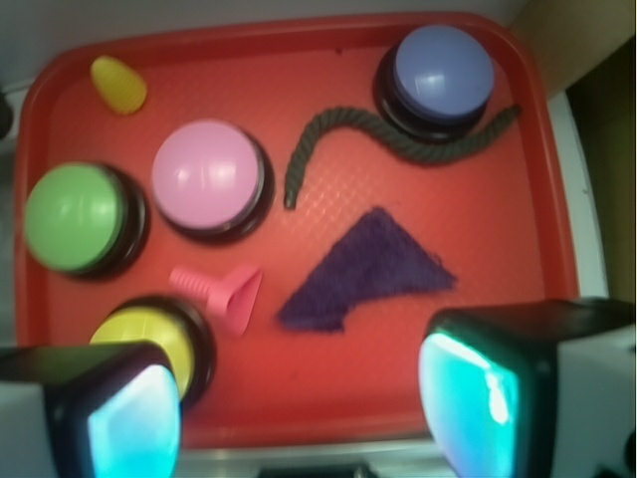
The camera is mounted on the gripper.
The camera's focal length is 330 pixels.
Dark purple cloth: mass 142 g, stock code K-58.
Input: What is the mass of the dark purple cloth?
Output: 142 g
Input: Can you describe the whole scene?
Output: A red tray with rounded corners holds green, pink, yellow and blue-purple domed buttons with black bases. Among them lie a dark green twisted cord, a piece of dark purple cloth, a pink plastic piece shaped like a bolt and a small yellow object. Two gripper fingers with glowing cyan-blue pads reach in from the bottom corners.
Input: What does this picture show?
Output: It shows a red tray seen from above, holding several domed buttons and a few small objects, with two gripper fingers at the bottom edge.
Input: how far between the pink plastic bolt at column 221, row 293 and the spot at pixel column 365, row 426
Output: Best guess: 5.3 inches.
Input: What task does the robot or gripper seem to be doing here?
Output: It seems to be handling or sorting small objects on a tray, though nothing is in its grip yet.
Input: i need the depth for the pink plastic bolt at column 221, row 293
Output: The pink plastic bolt at column 221, row 293 sits about 7.8 inches away.
